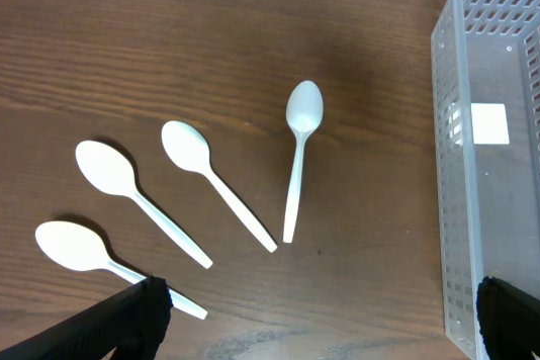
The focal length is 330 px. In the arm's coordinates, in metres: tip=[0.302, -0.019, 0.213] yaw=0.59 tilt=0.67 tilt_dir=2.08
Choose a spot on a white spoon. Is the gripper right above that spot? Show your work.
White spoon: at (304, 107)
Where the gripper would land: (303, 264)
Offset right in the image ~ -0.003 m
Offset up in the image ~ 0.156 m
Image right, in the arm's axes = (cos(yaw), sin(yaw)) = (cos(0.59), sin(0.59)) = (0.831, 0.556)
Image up, in the arm's axes = (-sin(yaw), cos(yaw)) = (-0.556, 0.831)
Move = offset right * image right + offset up * image up = -0.003 * (0.831, 0.556) + 0.156 * (-0.556, 0.831) = (-0.089, 0.128) m
Target = tip + move = (0.302, -0.019) + (-0.089, 0.128) = (0.213, 0.109) m
Length of the move = sqrt((-0.089)**2 + 0.128**2) = 0.156 m
Lined up (within 0.02 m)? 0.156 >= 0.02, so no
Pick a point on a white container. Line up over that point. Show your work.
White container: at (538, 209)
Where the gripper would land: (303, 264)
Offset right in the image ~ 0.238 m
Offset up in the image ~ 0.055 m
Image right, in the arm's axes = (cos(yaw), sin(yaw)) = (cos(0.59), sin(0.59)) = (0.831, 0.556)
Image up, in the arm's axes = (-sin(yaw), cos(yaw)) = (-0.556, 0.831)
Move = offset right * image right + offset up * image up = 0.238 * (0.831, 0.556) + 0.055 * (-0.556, 0.831) = (0.167, 0.178) m
Target = tip + move = (0.302, -0.019) + (0.167, 0.178) = (0.469, 0.159) m
Length of the move = sqrt(0.167**2 + 0.178**2) = 0.244 m
Already lined up (within 0.02 m)? 0.244 >= 0.02, so no
